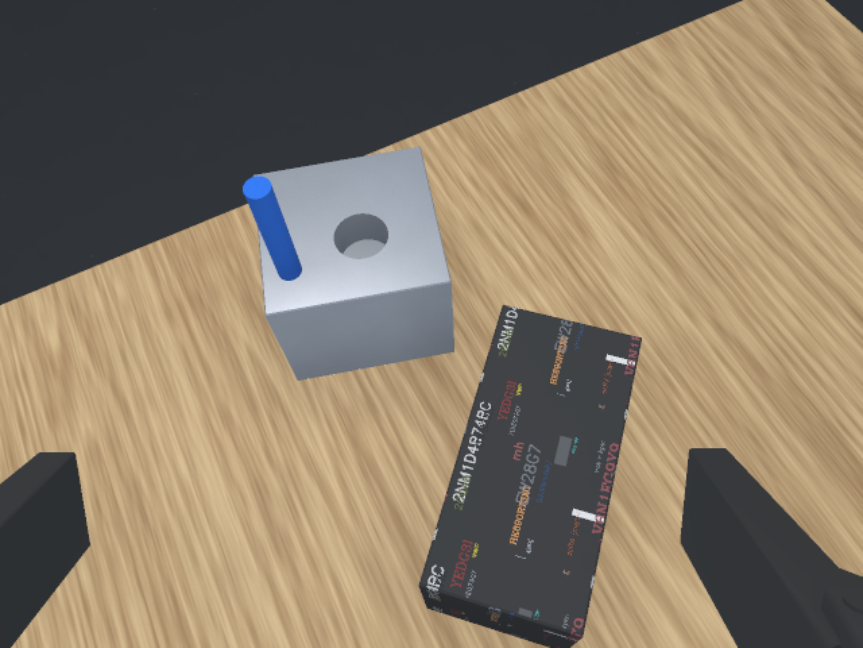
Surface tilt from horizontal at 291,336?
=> 90°.
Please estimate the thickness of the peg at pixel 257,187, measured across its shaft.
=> 9 millimetres.
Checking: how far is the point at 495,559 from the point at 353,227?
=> 138 millimetres.
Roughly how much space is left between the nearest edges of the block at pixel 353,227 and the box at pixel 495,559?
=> 20 millimetres.
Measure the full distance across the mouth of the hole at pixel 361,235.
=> 21 millimetres.
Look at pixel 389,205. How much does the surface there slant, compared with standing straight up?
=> 90°.
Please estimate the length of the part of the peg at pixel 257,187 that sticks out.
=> 49 millimetres.
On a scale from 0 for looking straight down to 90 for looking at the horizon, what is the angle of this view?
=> 28°.
